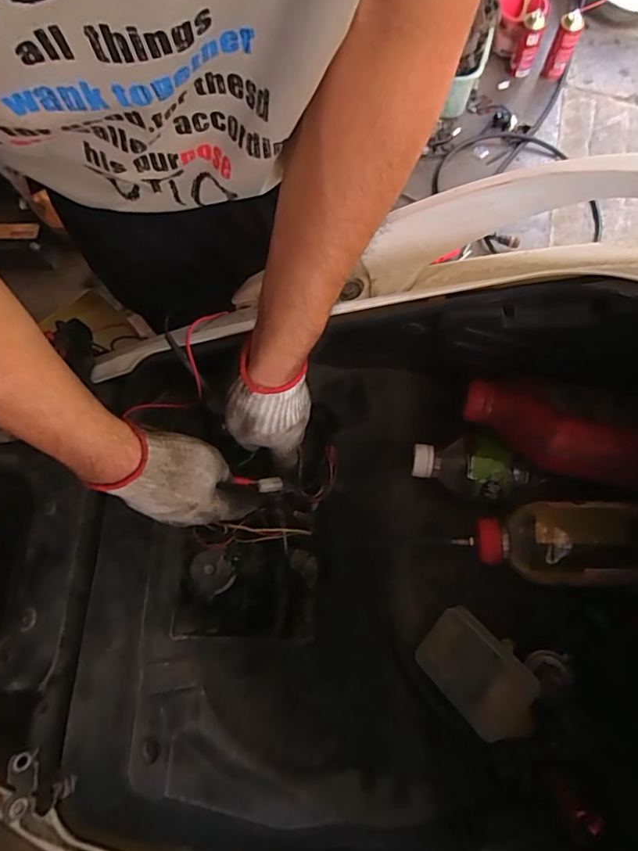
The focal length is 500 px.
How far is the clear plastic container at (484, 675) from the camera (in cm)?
44.3
